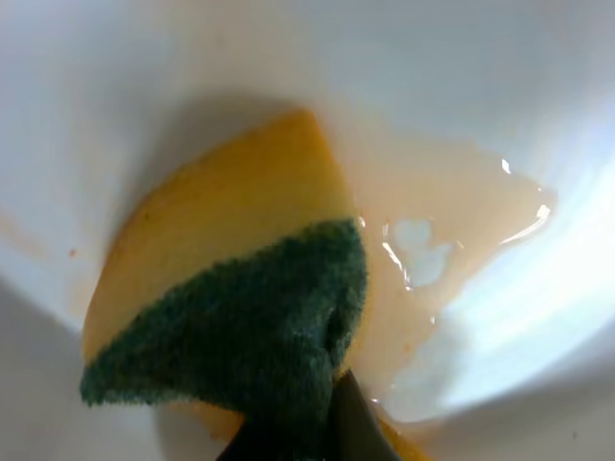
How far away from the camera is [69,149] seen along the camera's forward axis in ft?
0.237

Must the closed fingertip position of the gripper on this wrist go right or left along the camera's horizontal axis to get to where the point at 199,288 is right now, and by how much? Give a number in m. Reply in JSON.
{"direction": "left", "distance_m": 0.020}

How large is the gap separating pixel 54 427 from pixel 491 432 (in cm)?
11.4

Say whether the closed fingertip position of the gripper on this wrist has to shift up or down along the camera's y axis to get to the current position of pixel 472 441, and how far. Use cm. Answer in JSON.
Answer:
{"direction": "down", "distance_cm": 2.0}

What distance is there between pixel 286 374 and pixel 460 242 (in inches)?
1.62

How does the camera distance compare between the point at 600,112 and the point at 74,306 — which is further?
the point at 74,306

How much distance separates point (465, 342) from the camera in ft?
0.299

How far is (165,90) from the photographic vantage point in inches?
2.67

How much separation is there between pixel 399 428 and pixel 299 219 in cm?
6.9

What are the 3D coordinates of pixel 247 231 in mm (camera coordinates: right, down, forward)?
(-10, 0, 72)

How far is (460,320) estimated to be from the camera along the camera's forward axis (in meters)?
0.089

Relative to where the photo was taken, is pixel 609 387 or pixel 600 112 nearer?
pixel 600 112

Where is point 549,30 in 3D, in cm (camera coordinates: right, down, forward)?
(3.6, -3.0, 6.1)

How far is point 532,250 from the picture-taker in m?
0.079

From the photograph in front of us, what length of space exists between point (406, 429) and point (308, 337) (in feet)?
0.178

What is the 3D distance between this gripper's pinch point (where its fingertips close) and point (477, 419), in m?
0.044

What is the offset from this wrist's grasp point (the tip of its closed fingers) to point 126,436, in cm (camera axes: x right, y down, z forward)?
(-4.9, 2.1, 1.5)

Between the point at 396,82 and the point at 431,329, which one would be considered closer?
the point at 396,82

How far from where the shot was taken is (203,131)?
72 mm

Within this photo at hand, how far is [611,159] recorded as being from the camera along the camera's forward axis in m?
0.070

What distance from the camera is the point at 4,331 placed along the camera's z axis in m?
0.095

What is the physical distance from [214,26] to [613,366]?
10.8 centimetres

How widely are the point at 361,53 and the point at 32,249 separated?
0.072 m

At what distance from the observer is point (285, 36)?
0.209 feet

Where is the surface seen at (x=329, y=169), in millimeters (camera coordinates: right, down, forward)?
(4, -11, 72)
